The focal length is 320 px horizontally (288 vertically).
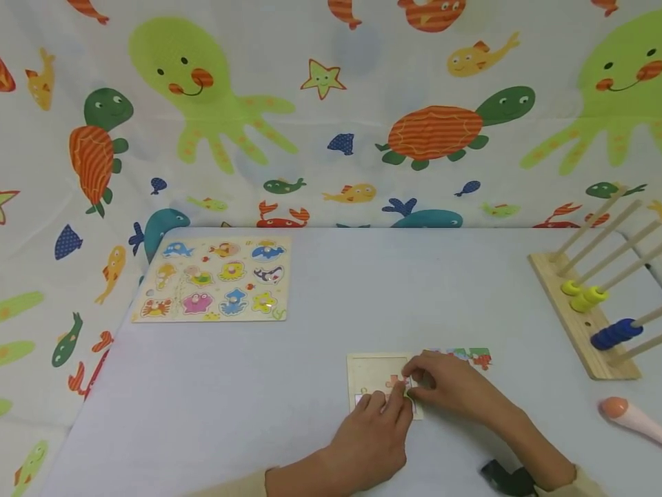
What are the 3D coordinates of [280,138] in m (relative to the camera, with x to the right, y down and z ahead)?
(-0.086, -0.208, 0.547)

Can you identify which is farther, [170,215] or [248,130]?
[170,215]

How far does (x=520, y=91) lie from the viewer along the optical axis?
48.1cm

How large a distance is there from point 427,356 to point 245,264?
0.397m

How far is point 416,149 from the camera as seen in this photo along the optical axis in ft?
1.845

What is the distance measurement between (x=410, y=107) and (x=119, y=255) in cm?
55.8

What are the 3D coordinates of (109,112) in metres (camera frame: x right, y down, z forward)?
(-0.354, -0.241, 0.500)

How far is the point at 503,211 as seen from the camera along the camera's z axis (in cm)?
69.0

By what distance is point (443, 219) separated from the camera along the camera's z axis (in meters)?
0.722

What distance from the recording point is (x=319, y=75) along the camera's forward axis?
0.456m

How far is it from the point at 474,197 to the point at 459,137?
164 millimetres

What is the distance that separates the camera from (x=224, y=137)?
0.550 metres

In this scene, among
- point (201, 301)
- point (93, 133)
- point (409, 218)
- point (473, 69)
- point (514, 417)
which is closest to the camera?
point (514, 417)

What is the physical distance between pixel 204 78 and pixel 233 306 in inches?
16.52

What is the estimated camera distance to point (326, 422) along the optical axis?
492 millimetres

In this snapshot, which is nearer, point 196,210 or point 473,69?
point 473,69

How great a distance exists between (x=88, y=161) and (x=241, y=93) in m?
0.273

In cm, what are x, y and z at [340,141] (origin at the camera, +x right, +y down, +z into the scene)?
(1.6, -20.0, 54.7)

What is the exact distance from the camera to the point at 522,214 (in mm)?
696

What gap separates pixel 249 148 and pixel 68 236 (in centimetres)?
31.4

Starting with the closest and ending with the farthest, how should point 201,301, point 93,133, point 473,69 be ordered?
point 473,69
point 93,133
point 201,301

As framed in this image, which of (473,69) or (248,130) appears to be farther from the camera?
(248,130)

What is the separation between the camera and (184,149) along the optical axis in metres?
0.574
